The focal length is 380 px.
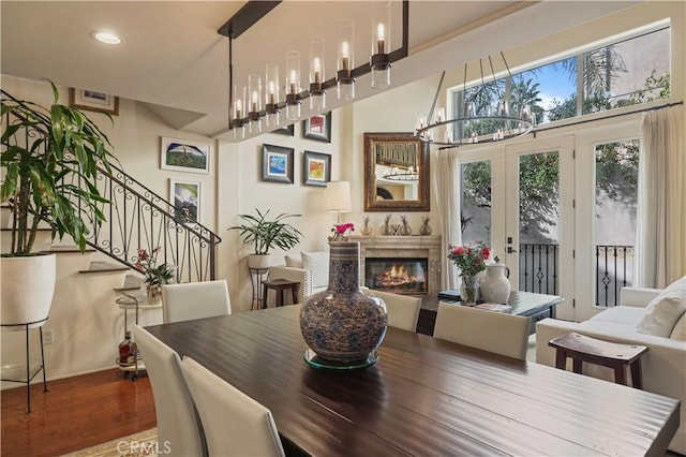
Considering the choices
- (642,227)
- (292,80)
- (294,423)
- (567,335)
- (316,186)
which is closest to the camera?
(294,423)

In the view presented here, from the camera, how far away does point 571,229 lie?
494 centimetres

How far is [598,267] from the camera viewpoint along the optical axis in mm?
4762

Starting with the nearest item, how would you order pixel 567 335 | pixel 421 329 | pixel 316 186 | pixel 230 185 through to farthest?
pixel 567 335, pixel 421 329, pixel 230 185, pixel 316 186

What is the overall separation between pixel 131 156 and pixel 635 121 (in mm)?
5852

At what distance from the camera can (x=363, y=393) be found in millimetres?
1254

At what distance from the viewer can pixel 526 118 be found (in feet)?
11.1

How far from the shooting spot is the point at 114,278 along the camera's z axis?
346cm

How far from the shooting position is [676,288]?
8.73ft

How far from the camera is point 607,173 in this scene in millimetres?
4707

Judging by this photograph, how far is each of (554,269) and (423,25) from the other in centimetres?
418

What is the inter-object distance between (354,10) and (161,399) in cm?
211

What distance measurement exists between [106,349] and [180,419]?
2.60 metres

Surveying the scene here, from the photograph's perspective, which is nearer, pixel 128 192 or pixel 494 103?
pixel 128 192

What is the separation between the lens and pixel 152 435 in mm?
2383

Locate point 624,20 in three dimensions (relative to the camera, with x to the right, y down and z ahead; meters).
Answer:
(3.32, -2.45, 4.52)

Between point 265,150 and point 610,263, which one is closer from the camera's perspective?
point 610,263

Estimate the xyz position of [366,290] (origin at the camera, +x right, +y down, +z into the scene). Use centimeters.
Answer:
(13, 36, 223)

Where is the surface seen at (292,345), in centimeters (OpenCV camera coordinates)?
(-23, 54, 176)

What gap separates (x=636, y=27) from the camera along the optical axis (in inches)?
175

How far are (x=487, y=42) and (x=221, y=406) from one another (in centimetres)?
234

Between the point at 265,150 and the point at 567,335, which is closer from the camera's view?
the point at 567,335

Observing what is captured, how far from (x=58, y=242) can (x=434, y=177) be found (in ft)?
16.5
